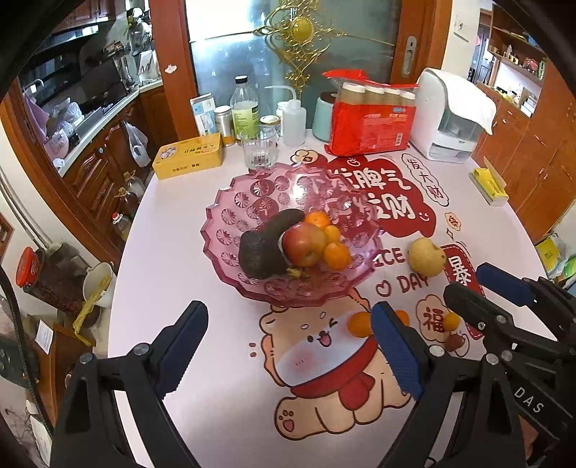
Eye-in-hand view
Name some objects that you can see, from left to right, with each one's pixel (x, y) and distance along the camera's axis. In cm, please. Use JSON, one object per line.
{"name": "clear plastic bottle", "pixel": [122, 225], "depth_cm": 114.3}
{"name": "clear plastic bottle", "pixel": [129, 203], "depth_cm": 120.2}
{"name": "clear plastic bottle", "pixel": [133, 184], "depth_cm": 126.1}
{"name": "yellow box", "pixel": [189, 155], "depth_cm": 47.5}
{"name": "silver can", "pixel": [223, 114], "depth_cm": 49.5}
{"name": "clear plastic bottle", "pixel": [244, 103], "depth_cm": 46.7}
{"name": "pink glass fruit bowl", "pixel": [251, 199], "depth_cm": 39.8}
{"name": "clear drinking glass", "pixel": [260, 150], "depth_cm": 48.3}
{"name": "white squeeze bottle", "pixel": [293, 117], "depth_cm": 50.0}
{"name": "red apple", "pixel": [304, 244], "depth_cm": 31.7}
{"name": "orange tangerine", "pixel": [320, 219], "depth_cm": 36.7}
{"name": "orange tangerine", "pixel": [332, 233], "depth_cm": 34.7}
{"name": "orange tangerine", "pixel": [337, 256], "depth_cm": 30.2}
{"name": "orange tangerine", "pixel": [359, 325], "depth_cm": 27.4}
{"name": "red plastic snack package", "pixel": [369, 116], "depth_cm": 45.1}
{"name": "orange tangerine", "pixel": [403, 315], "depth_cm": 27.4}
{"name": "yellow pear", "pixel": [424, 258], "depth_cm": 31.5}

